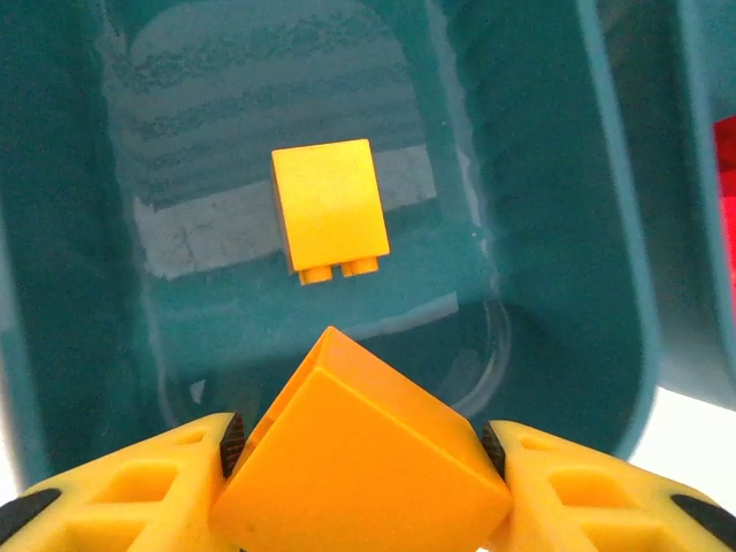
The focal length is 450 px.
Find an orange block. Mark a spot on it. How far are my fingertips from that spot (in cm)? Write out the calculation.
Where the fingertips would meet: pixel (364, 444), depth ~ 9.4 cm
Orange block: pixel (334, 224), depth ~ 14.4 cm
Forward = object depth - fingertip depth = 14.4 - 9.4 = 5.0 cm
Right of the fingertips ~ -0.9 cm
Down from the fingertips ~ -5.2 cm
Distance = sqrt(forward**2 + right**2 + down**2) = sqrt(5.0**2 + (-0.9)**2 + (-5.2)**2) = 7.3 cm
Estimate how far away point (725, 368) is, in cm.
13.8
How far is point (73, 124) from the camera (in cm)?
13.7
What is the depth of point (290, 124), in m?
0.18
